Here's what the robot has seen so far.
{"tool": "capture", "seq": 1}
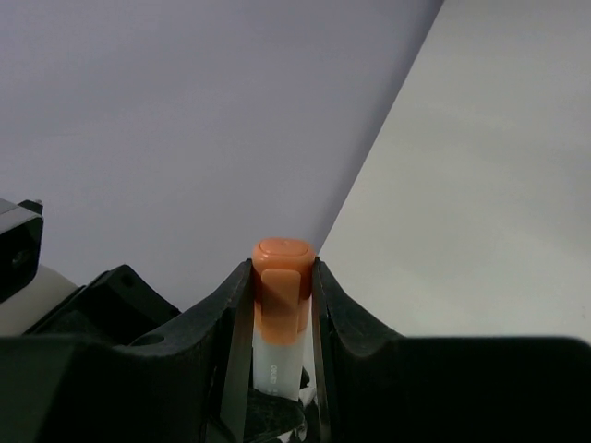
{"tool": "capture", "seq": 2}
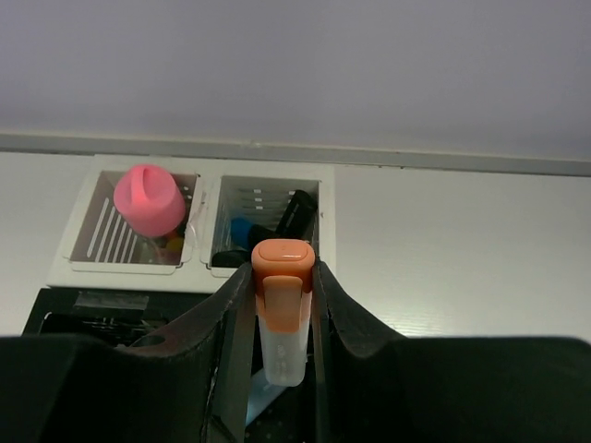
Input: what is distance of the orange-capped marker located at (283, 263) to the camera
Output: About 0.133 m.
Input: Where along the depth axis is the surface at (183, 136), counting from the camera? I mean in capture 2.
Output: About 0.463 m.
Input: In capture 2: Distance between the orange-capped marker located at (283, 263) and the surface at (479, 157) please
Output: About 0.426 m.
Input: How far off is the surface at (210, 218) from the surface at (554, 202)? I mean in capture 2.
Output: About 0.408 m.
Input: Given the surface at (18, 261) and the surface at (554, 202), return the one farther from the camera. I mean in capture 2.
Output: The surface at (554, 202).
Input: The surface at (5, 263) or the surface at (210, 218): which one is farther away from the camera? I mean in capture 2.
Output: The surface at (5, 263).
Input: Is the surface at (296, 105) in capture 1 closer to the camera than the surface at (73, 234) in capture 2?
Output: No.
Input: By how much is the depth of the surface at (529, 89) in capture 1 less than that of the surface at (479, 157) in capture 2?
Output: 0.107 m.
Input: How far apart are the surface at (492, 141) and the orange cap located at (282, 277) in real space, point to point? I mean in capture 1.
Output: About 0.339 m.
